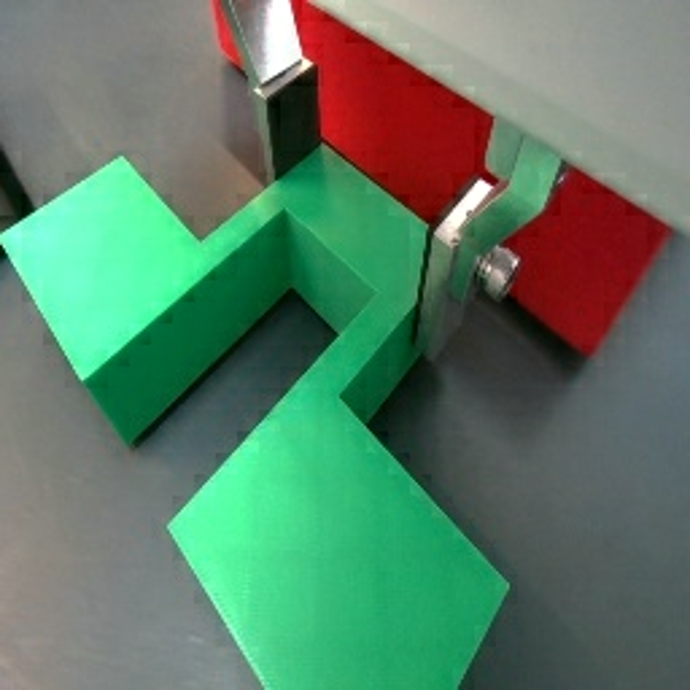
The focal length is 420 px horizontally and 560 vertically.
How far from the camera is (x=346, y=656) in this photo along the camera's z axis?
0.306 ft

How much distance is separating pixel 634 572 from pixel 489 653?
0.157 feet

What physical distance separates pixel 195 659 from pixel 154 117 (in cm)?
20.0

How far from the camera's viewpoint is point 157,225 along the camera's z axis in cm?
15.6

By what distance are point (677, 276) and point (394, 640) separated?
0.164 m

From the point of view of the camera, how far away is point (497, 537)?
0.125 metres

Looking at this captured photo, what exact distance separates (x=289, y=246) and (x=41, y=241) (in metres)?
0.091

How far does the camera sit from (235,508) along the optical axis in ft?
0.356

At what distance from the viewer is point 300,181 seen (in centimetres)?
16.6

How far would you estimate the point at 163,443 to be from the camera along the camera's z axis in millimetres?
140

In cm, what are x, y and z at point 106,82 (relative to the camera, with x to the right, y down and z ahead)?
(-13.3, -11.4, 24.0)

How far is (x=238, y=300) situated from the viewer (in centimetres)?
16.3

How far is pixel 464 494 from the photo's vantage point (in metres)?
0.131

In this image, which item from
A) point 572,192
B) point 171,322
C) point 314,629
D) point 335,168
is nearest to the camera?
point 314,629

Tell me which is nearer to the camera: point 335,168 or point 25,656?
point 25,656

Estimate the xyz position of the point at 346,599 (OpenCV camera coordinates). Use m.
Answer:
(0.002, 0.045, 0.099)

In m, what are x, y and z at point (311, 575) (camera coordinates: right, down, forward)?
(-0.006, 0.042, 0.101)

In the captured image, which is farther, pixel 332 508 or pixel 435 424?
pixel 435 424

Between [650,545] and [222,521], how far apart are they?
12.4 cm

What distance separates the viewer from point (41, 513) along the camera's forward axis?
5.11 inches

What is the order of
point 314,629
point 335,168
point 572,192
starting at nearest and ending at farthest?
point 314,629, point 572,192, point 335,168

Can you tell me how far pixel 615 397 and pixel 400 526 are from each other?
0.305ft

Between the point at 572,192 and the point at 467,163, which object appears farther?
the point at 467,163
